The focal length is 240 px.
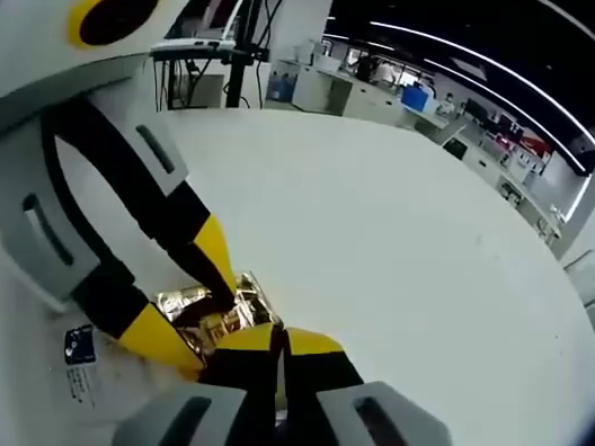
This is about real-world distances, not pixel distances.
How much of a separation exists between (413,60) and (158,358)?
19.180ft

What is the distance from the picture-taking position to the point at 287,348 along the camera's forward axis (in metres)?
0.088

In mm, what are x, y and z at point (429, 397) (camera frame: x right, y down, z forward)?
(91, 115, 108)

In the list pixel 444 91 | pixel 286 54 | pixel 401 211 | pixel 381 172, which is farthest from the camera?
pixel 444 91

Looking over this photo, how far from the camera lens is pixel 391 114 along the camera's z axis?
7.077ft

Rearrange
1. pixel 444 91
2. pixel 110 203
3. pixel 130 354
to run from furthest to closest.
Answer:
pixel 444 91
pixel 110 203
pixel 130 354

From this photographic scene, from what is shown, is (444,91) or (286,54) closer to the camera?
(286,54)

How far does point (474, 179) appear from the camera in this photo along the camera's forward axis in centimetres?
60.7

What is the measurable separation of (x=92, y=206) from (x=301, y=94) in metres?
3.605

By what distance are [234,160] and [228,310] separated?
0.188 m

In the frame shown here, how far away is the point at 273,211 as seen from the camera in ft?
0.691

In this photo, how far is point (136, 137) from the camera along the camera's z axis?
0.266 ft

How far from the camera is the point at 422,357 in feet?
0.431

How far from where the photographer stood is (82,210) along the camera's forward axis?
0.144 metres

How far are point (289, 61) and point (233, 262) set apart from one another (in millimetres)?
3961

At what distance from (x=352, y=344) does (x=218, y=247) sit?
0.327ft

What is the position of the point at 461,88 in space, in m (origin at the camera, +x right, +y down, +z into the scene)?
(3.537, -2.818, 3.515)

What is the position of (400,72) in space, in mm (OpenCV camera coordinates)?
(2300, -3243, 4042)

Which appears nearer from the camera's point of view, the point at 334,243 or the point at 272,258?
the point at 272,258

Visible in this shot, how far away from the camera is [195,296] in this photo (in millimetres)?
127

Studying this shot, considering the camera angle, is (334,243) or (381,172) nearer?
(334,243)

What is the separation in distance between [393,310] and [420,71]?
5706 mm

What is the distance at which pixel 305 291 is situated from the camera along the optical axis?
155 mm
